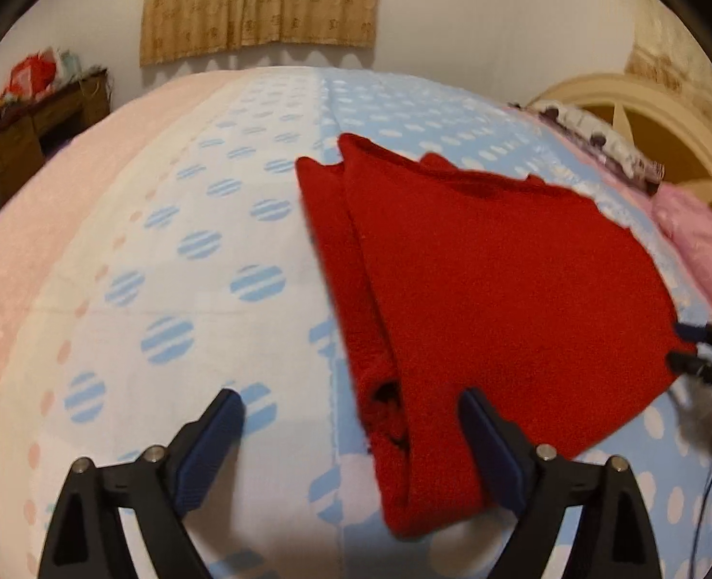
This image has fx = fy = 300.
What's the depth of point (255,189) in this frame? Roughly 215 millimeters.
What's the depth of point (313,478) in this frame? Roughly 91 millimeters.
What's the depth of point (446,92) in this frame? Roughly 760 millimeters.
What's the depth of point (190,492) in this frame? Roughly 57 millimeters.
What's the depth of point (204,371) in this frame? Roughly 114 millimeters.
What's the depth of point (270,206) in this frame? Roughly 202 millimeters.
